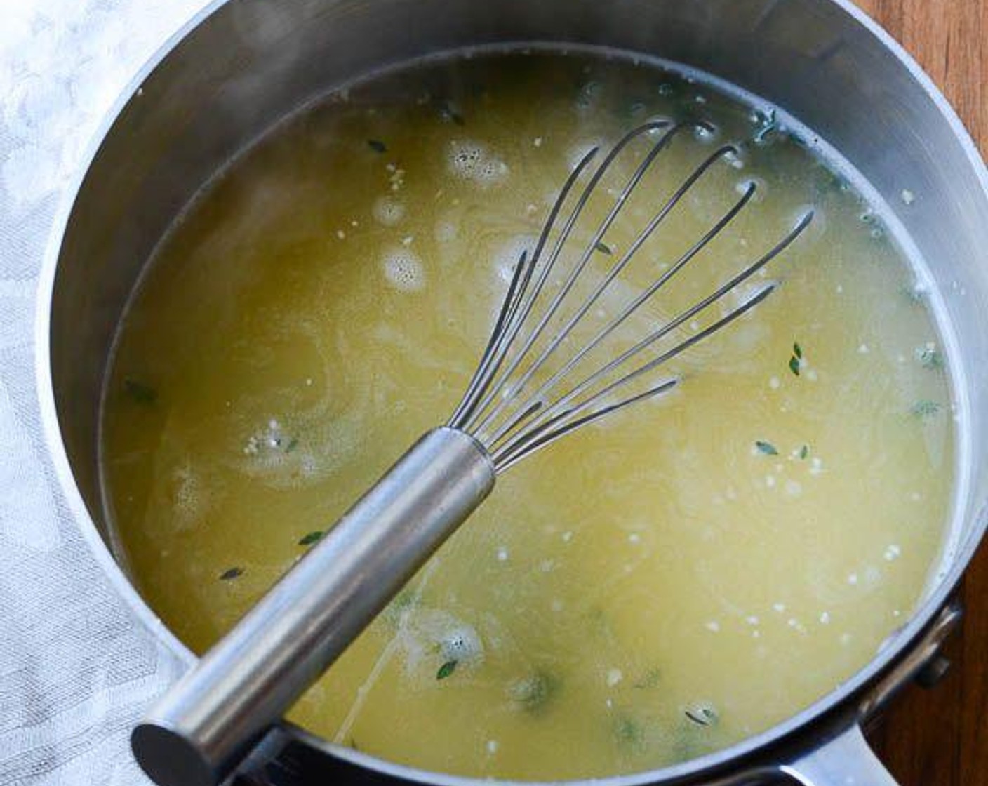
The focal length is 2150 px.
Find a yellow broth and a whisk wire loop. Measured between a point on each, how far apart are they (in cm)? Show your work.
Yellow broth: at (605, 516), depth ≈ 51.5 cm
Whisk wire loop: at (532, 321), depth ≈ 53.5 cm
Offset across the image ≈ 5.0 cm
Depth offset = 53.5 - 51.5 = 2.0 cm
Distance = √(offset across the image² + depth offset²) = √(5.0² + 2.0²) = 5.4 cm
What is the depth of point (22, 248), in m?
0.557
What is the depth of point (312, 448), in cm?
52.4
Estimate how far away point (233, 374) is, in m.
0.533
